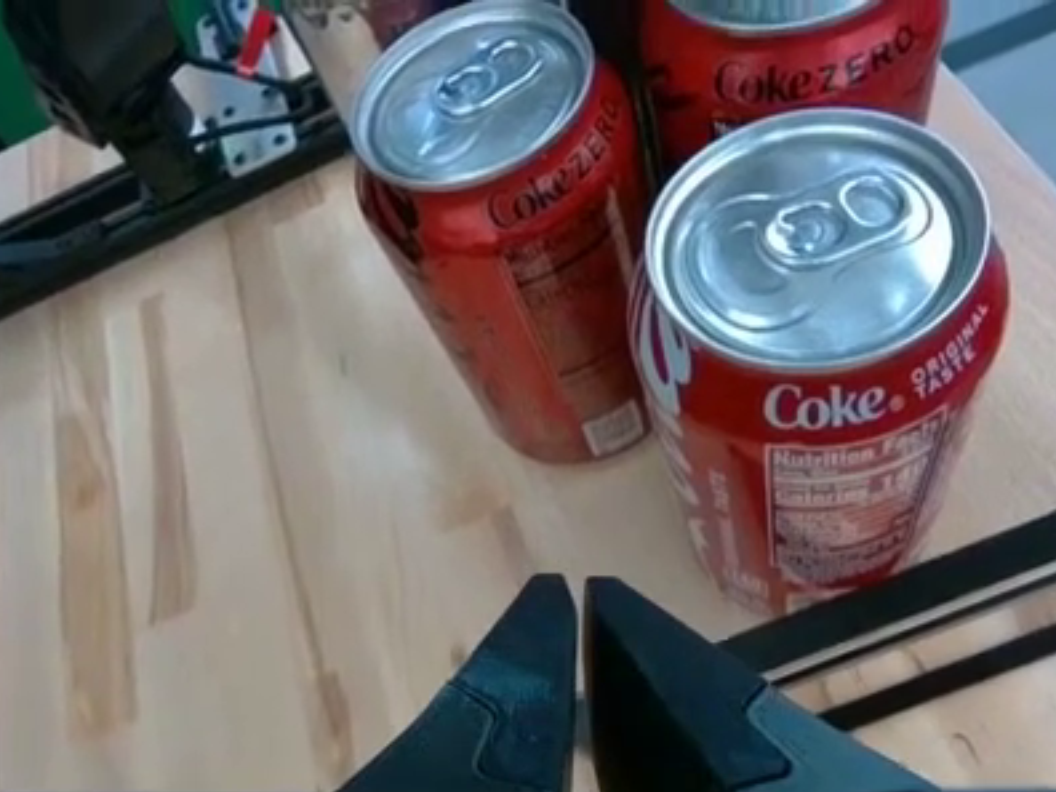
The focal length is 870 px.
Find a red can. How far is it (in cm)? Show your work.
Position in the image: (748, 57)
Opposite edges: (652, 85), (932, 85)
Size in pixels = 932 - 652 = 280 px
Real size ≈ 5.9 cm
Distance from the camera = focal length * real size / size in pixels = 870 * 5.9 / 280 = 18.3 cm
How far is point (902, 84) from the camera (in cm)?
17.8
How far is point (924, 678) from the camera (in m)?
0.351
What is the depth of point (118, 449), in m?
0.533
